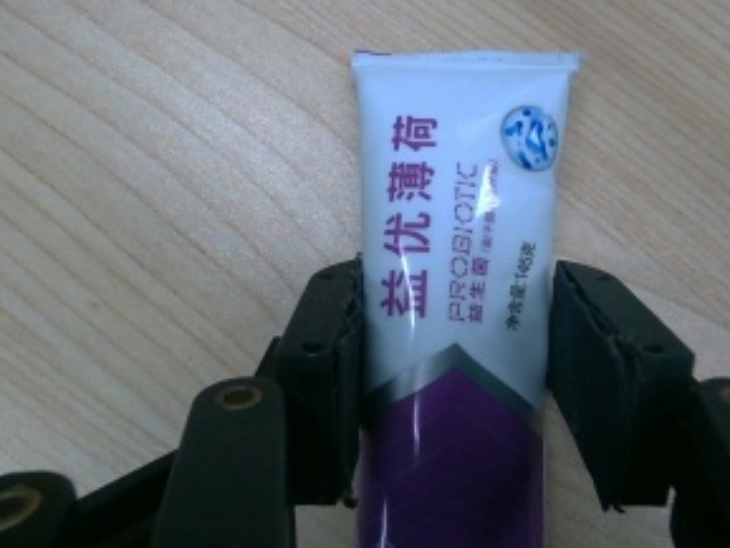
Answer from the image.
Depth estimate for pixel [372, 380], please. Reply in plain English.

Pixel [372, 380] is at a depth of 8.6 cm.

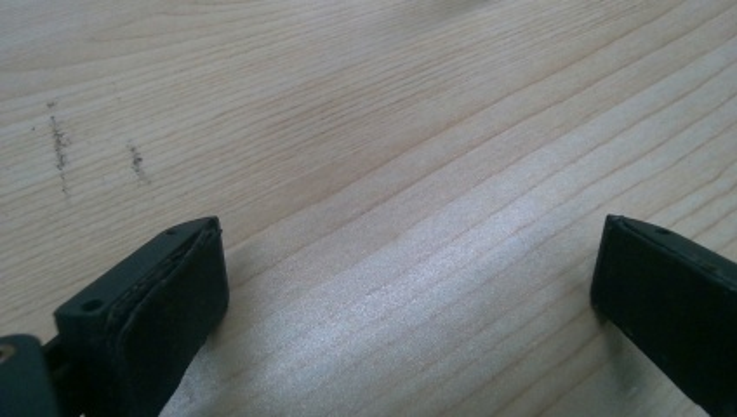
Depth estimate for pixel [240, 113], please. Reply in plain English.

Pixel [240, 113] is at a depth of 12.4 cm.

